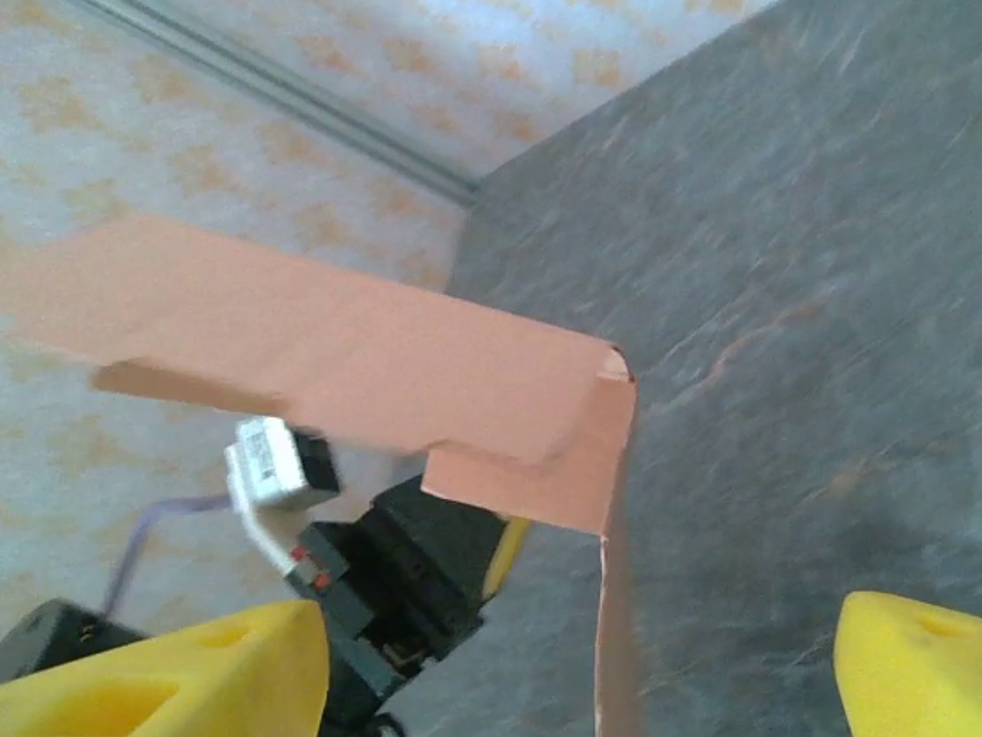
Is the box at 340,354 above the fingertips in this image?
Yes
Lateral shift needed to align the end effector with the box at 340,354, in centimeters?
Left: 6 cm
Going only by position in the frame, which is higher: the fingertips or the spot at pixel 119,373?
The spot at pixel 119,373
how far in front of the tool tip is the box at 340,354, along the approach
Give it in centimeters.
8 cm
